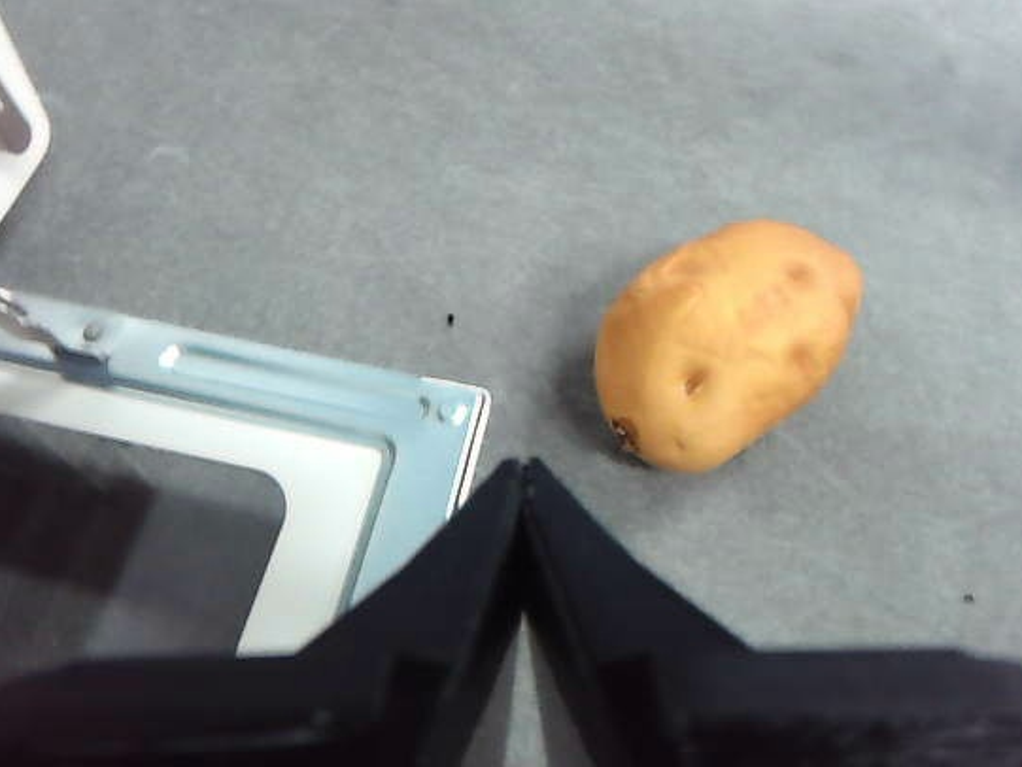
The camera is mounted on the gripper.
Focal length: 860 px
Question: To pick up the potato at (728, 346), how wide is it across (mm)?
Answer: 60 mm

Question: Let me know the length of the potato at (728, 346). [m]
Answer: 0.090 m

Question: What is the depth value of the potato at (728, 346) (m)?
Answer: 0.240 m

